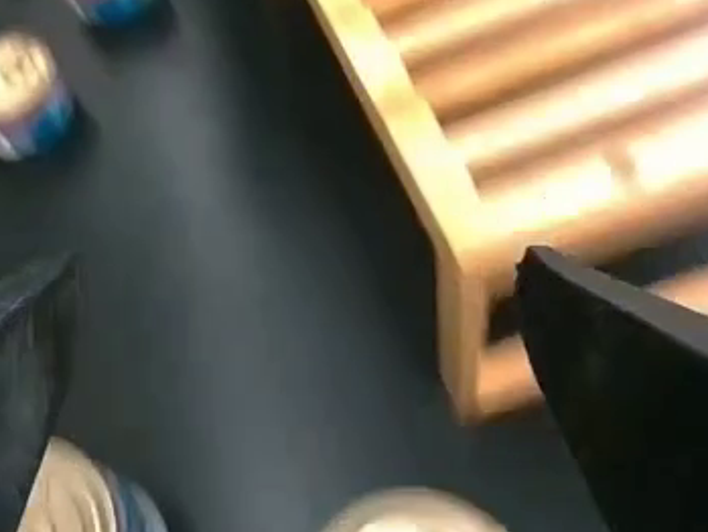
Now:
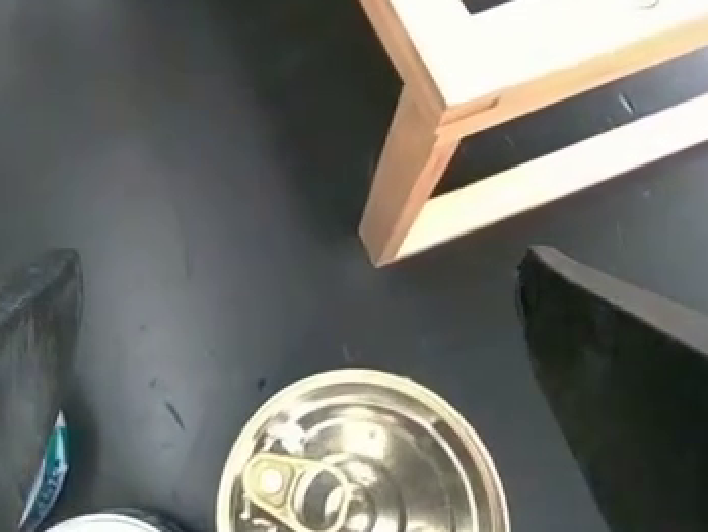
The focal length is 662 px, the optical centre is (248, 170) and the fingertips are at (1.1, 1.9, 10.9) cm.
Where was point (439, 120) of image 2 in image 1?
[456, 274]
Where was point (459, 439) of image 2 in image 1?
out of view
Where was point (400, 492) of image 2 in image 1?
out of view
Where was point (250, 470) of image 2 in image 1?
out of view
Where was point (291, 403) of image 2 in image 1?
[356, 512]
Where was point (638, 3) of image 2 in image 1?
[618, 172]
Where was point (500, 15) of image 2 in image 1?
[501, 182]
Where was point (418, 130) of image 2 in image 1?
[451, 284]
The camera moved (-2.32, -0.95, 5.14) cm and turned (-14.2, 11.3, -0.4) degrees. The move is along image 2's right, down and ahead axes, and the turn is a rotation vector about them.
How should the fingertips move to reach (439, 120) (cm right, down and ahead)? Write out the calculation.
Match in image 1: (456, 274)
Lens distortion: small
With the camera's turn undone = (456, 274) rotated by (14.2, -11.3, 0.4) degrees = (317, 108)
Parallax in x = 317 - 439 = -122 px
Pixels from centre = 317 - 248 = 69 px
Depth = (focal length * move right - pixels from centre * move ahead) / parallax = (662 * (-2.32) - 69 * 5.14) / (-122) = (-1535.84 - 354.66) / (-122) = -1890.5 / (-122) = 15.5 cm
Right of the camera = (x - centre x) * depth / focal length = (439 - 248) * 15.5 / 662 = 4.5 cm
Down from the camera = (y - centre y) * depth / focal length = (120 - 170) * 15.5 / 662 = -1.2 cm
Offset = (right, down, depth) - fingertips = (4.5, -1.2, 15.5) - (1.1, 1.9, 10.9) = (3.4, -3.1, 4.6) cm
Between the fingers? no
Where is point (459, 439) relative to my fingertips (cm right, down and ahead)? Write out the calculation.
Match in image 1: out of view, so can't triangulate
Estimated depth ≈ 19.5 cm
Right of the camera = (x - centre x) * depth / focal length = (459 - 248) * 19.5 / 662 = 6.2 cm
Down from the camera = (y - centre y) * depth / focal length = (439 - 170) * 19.5 / 662 = 7.9 cm
Offset = (right, down, depth) - fingertips = (6.2, 7.9, 19.5) - (1.1, 1.9, 10.9) = (5.1, 6.0, 8.6) cm
Between the fingers? no
